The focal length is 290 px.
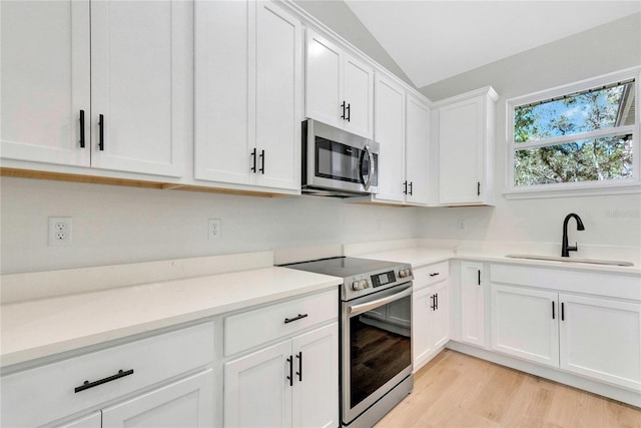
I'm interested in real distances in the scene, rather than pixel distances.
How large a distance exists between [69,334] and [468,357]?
9.80 feet

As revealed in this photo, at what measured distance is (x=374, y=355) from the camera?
180 cm

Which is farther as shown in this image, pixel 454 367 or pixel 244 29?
pixel 454 367

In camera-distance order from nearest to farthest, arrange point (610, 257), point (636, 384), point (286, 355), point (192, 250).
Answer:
point (286, 355)
point (192, 250)
point (636, 384)
point (610, 257)

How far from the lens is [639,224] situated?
230 centimetres

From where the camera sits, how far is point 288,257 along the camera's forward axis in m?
2.11

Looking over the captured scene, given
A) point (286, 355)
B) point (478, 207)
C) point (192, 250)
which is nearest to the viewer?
point (286, 355)

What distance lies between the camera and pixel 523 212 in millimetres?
2859

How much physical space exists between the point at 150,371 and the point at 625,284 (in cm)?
284

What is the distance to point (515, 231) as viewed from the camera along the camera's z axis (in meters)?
2.89

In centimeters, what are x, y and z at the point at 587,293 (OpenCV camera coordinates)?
(195, 58, 213)

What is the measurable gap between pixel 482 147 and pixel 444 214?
856mm

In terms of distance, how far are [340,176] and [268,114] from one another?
611 millimetres

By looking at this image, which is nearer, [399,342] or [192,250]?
[192,250]

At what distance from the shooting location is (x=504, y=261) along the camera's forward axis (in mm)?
2484

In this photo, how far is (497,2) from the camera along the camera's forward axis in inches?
100.0

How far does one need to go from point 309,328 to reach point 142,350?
74 centimetres

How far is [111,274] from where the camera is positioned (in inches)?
53.2

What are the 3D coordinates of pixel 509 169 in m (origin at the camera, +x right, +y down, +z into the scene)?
(1.92, -0.45, 2.98)

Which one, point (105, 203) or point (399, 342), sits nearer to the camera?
point (105, 203)

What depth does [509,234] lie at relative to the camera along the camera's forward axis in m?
2.93

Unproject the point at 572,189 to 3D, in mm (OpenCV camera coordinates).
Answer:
(2231, -213, 2592)

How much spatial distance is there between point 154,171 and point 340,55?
4.96 ft
